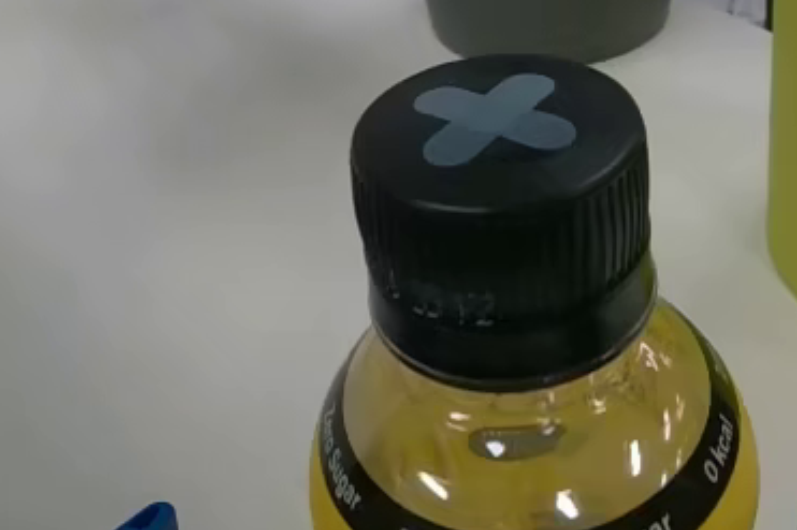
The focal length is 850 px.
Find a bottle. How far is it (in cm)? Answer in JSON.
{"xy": [538, 505], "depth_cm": 9.3}
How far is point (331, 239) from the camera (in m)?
0.407
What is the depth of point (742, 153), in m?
0.428
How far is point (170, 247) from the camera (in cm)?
41.3
